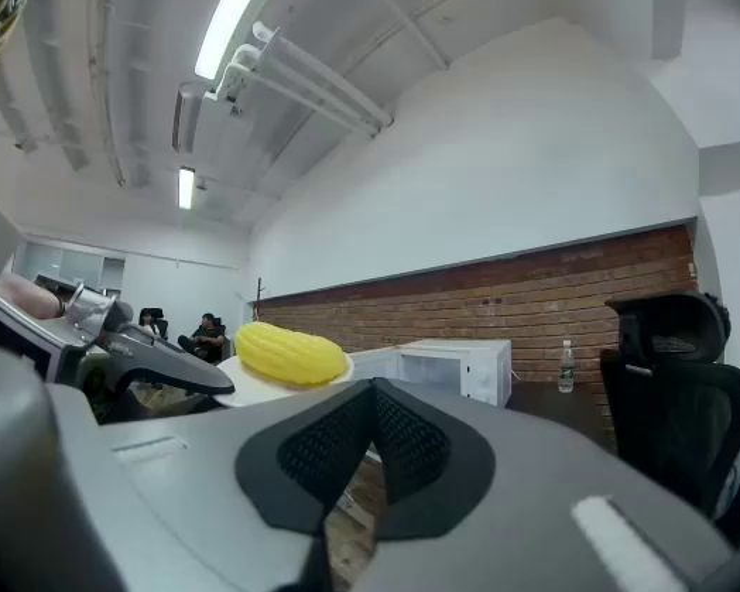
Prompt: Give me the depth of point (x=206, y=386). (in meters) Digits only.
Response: 0.132

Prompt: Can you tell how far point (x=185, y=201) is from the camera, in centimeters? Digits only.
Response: 256.2

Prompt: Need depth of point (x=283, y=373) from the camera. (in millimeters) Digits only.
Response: 190

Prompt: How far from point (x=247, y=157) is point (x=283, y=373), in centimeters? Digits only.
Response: 321.3

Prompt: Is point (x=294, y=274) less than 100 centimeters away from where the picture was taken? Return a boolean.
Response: False

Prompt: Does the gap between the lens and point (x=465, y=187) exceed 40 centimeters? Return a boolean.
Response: True

